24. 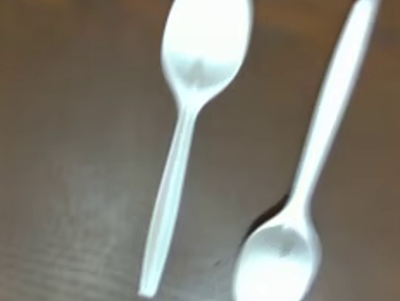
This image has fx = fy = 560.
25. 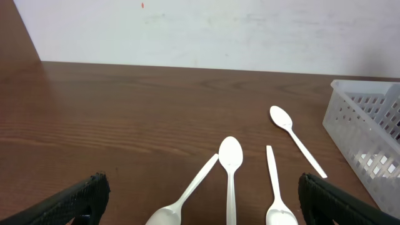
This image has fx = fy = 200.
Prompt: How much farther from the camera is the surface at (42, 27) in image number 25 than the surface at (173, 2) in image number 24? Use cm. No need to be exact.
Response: 32 cm

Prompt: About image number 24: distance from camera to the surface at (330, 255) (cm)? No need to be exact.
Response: 28 cm

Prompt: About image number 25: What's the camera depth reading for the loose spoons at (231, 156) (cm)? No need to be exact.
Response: 32 cm

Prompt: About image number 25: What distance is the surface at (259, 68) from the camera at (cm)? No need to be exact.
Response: 59 cm

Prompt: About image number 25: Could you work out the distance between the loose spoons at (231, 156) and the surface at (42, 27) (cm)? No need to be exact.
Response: 65 cm

